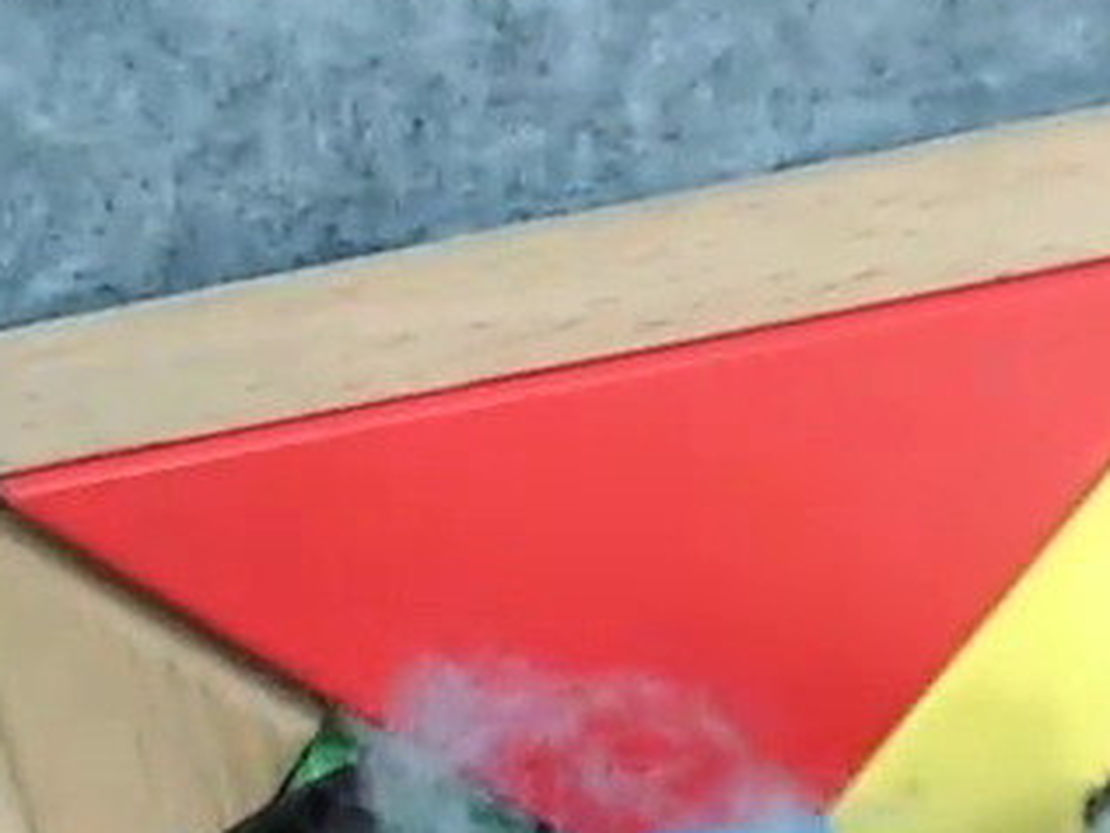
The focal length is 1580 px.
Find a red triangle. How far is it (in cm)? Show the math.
Pixel: (761, 519)
Edges: (638, 355), (728, 815)
Size in the image = sqrt((728 - 638)**2 + (815 - 355)**2) = 469 px
Physical size ~ 3.7 cm
Depth = focal length * physical size / size in the image = 1580 * 3.7 / 469 = 12.5 cm
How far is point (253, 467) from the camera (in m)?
0.117
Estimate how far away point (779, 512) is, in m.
0.118
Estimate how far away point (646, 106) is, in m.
0.118
